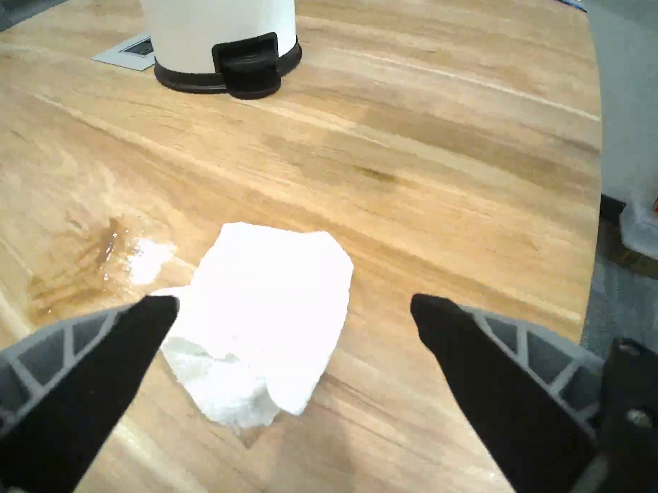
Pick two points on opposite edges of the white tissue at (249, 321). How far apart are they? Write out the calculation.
Physical span ≈ 10.8 cm
Opposite edges: (237, 427), (260, 226)
Apparent span = √((260 − 237)² + (427 − 226)²) = 202 px
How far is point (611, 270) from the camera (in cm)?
101.1
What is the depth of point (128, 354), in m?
0.083
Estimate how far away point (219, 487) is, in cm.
13.2
